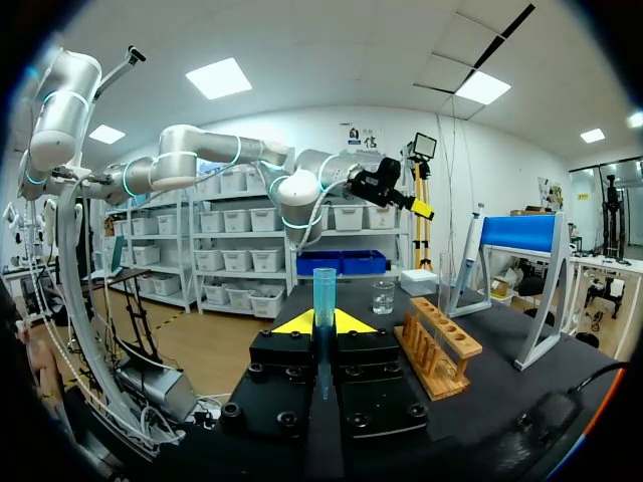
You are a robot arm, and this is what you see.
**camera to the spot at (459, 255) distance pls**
That's 2.498 m.

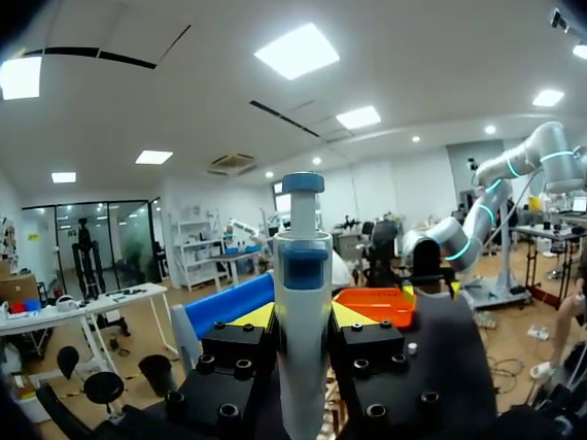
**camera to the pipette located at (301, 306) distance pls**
That's 0.079 m.

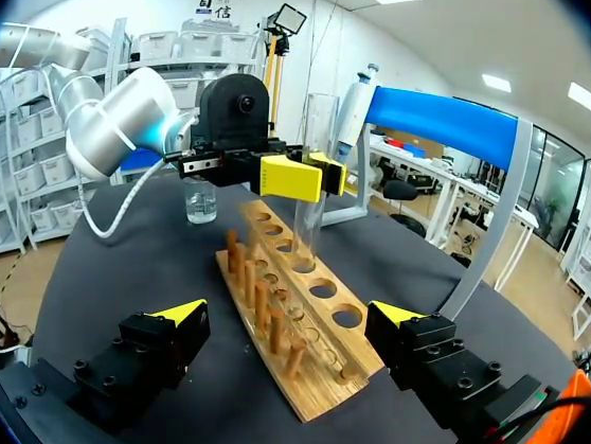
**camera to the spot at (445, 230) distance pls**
That's 2.127 m.

